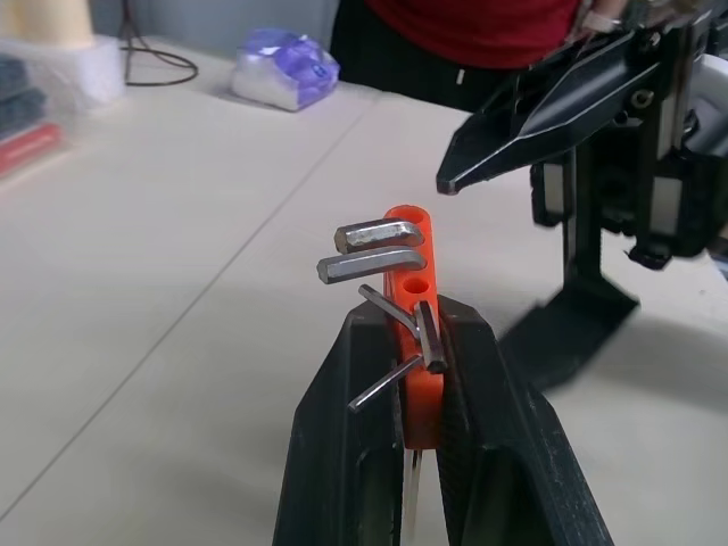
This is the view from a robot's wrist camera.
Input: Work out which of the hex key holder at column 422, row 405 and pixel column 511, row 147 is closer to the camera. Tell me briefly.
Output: Pretty sure it's the hex key holder at column 422, row 405.
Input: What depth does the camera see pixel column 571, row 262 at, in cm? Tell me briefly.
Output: That's 16.5 cm.
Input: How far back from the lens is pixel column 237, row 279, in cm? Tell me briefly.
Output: The camera is 28.5 cm from pixel column 237, row 279.
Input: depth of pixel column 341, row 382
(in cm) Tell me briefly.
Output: About 6.8 cm.
